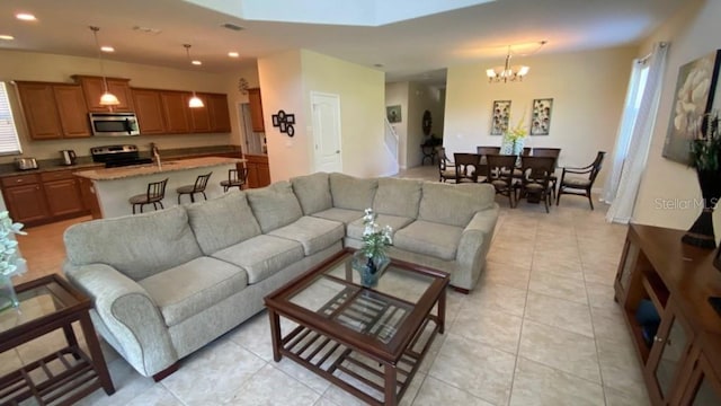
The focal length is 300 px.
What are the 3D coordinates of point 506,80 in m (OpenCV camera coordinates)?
(3.16, -2.65, 6.46)

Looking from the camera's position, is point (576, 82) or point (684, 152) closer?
point (684, 152)

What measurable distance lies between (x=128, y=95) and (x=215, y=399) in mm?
6433

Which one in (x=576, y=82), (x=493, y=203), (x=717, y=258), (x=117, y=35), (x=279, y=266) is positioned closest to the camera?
(x=717, y=258)

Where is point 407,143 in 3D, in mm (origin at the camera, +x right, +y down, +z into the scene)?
(1486, -1880, 9477)

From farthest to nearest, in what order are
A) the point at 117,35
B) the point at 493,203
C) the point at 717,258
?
1. the point at 117,35
2. the point at 493,203
3. the point at 717,258

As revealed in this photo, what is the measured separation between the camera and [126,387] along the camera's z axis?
176cm

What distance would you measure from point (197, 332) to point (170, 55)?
5464 millimetres

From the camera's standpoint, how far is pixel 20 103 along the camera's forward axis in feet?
15.6

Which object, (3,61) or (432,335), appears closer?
(432,335)

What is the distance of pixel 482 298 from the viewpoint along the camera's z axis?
2559 millimetres

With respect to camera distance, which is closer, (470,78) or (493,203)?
(493,203)

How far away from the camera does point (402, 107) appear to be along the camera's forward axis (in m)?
9.34

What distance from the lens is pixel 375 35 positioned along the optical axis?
437cm

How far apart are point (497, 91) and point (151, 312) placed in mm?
7238

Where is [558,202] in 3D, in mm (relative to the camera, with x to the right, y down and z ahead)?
(3529, -10, 5320)

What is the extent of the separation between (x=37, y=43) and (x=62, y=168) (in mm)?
1888

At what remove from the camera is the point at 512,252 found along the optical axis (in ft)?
11.3

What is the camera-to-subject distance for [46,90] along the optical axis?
493cm

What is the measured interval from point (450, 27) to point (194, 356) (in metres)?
4.56

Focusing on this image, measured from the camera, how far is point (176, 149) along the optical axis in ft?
22.6

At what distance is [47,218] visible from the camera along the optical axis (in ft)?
16.0

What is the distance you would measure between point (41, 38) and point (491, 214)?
6.35 meters
